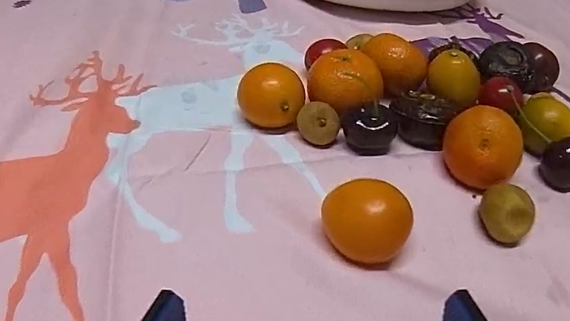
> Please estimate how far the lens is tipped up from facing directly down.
46°.
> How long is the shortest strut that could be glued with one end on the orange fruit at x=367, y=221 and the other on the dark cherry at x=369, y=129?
5.0 cm.
